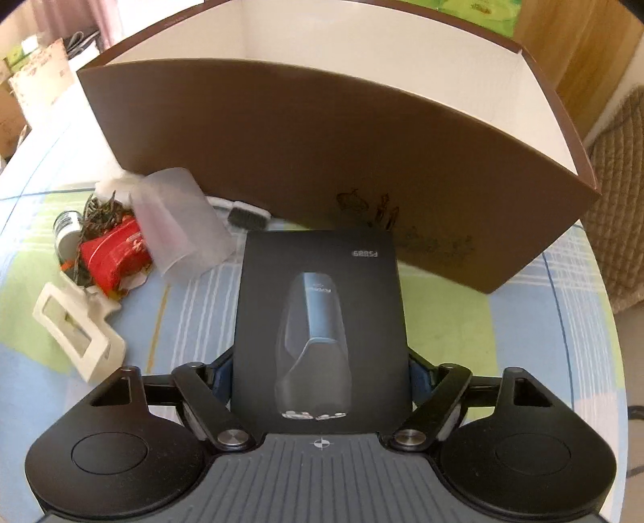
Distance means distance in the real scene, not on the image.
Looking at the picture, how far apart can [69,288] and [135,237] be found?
0.197ft

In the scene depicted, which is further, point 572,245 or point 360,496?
point 572,245

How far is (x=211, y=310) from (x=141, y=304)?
2.16 inches

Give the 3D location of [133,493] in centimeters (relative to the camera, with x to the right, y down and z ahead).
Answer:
(-3.2, 3.7, 3.4)

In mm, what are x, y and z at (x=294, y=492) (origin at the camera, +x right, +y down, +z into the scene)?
(-5, 37, 42)

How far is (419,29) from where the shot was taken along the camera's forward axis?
230 millimetres

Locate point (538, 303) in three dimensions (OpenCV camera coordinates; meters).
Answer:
(0.172, 0.020, 0.193)

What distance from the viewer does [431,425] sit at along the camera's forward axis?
0.201 feet

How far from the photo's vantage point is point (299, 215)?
0.20m

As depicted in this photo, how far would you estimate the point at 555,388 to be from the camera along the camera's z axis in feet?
0.53

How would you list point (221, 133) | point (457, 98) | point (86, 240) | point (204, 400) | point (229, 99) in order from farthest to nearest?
point (457, 98), point (86, 240), point (221, 133), point (229, 99), point (204, 400)

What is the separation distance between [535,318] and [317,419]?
0.19 meters

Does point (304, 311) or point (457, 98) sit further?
point (457, 98)

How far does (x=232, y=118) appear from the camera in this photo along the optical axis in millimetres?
142

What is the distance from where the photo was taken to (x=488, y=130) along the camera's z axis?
3.82 inches

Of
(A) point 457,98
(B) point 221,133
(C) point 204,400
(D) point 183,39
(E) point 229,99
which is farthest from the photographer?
(A) point 457,98

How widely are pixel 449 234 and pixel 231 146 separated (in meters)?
0.14

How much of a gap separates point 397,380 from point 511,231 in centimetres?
10.0

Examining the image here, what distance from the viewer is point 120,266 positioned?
16.8 cm

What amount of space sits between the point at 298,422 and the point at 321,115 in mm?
131

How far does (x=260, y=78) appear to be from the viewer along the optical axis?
11.4 centimetres

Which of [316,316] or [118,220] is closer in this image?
[316,316]

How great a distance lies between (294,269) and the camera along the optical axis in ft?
0.44
